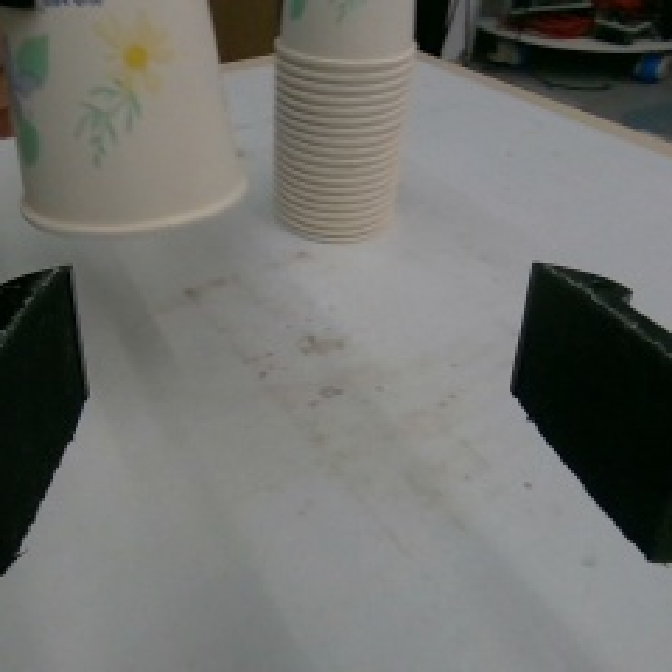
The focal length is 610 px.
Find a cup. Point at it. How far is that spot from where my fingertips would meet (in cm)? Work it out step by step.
Where the fingertips would meet: pixel (299, 381), depth ≈ 11.2 cm
Cup: pixel (127, 138), depth ≈ 15.3 cm
Ahead = object depth - fingertip depth = 15.3 - 11.2 = 4.1 cm
Right of the fingertips ≈ -4.0 cm
Down from the fingertips ≈ -5.8 cm
Straight-line distance = √(ahead² + right² + down²) = √(4.1² + (-4.0)² + (-5.8)²) = 8.2 cm
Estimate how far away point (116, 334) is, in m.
0.29
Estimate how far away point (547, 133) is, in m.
0.46
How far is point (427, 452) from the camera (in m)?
0.23
